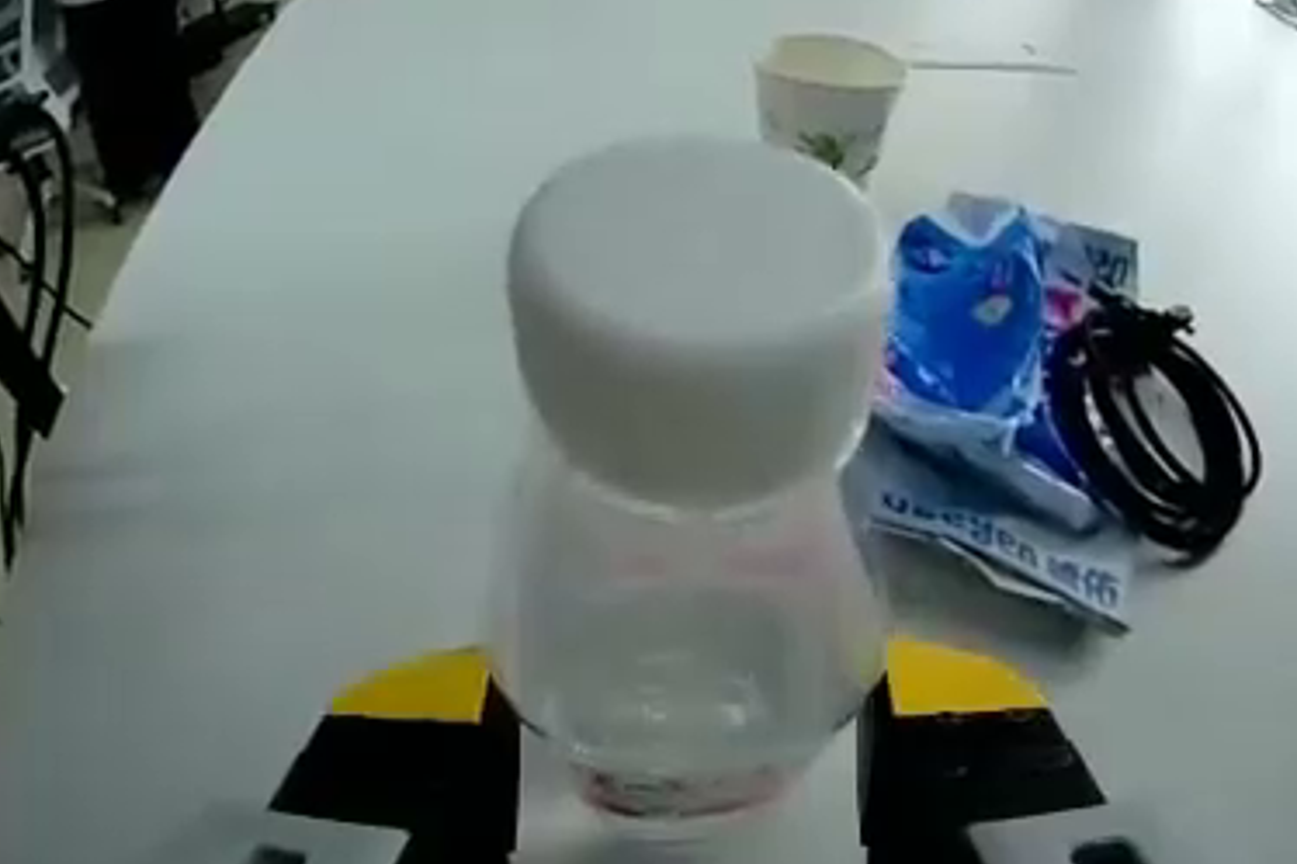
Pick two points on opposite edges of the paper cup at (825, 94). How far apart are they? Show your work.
Actual span ≈ 6.3 cm
Edge pixels: (761, 63), (886, 124)
Span in pixels = √((886 - 761)² + (124 - 63)²) = 139 px
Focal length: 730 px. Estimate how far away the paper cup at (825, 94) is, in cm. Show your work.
Distance from the camera = focal length · actual span / span in pixels = 730 · 6.3 / 139 = 33.1 cm
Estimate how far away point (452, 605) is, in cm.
21.1
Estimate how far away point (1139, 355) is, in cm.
27.1
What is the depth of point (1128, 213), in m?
0.39
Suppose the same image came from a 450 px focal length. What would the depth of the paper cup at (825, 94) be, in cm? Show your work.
Distance from the camera = focal length · actual span / span in pixels = 450 · 6.3 / 139 = 20.4 cm
